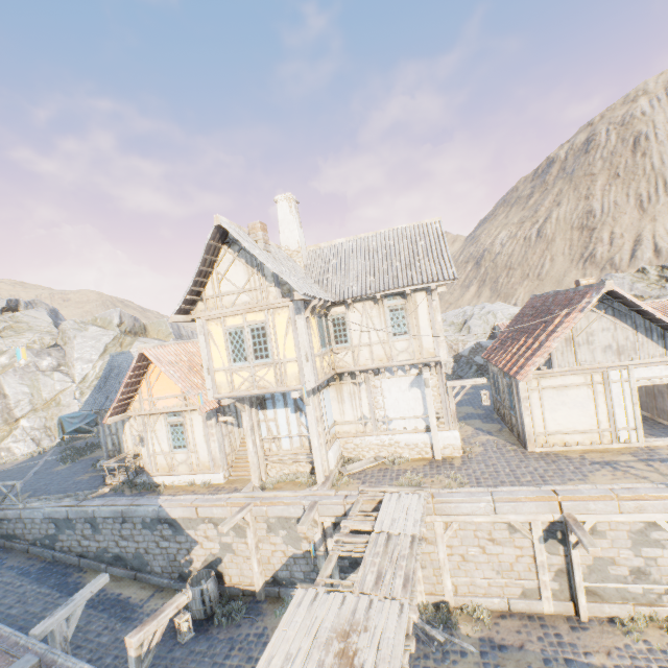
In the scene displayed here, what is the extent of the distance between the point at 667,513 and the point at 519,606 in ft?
16.0

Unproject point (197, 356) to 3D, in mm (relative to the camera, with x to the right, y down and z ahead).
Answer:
(-6627, 1092, 16250)

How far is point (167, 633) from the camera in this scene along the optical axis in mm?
11055

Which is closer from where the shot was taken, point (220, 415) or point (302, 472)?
point (302, 472)

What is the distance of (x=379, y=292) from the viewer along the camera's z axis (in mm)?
13289

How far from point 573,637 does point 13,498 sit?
71.9 ft

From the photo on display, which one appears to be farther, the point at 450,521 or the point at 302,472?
the point at 302,472

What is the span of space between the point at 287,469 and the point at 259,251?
889 centimetres

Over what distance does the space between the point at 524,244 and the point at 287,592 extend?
234 feet

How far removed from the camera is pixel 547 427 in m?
12.8

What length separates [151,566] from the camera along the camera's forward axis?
43.7ft

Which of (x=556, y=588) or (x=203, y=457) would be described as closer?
(x=556, y=588)

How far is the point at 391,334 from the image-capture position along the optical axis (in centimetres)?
1363

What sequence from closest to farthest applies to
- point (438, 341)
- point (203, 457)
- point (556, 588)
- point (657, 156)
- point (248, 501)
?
point (556, 588), point (248, 501), point (438, 341), point (203, 457), point (657, 156)

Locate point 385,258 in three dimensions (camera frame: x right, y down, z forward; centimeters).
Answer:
(223, -327, 1441)

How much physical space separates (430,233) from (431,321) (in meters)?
4.14

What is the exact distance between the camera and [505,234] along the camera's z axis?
75.1 m

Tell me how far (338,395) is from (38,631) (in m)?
10.9

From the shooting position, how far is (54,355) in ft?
123

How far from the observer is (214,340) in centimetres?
1209

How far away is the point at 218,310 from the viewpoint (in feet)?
39.1

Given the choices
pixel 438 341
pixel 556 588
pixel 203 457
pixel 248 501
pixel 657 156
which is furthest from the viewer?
pixel 657 156

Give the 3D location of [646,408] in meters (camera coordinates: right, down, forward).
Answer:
(13.72, 3.27, 14.66)
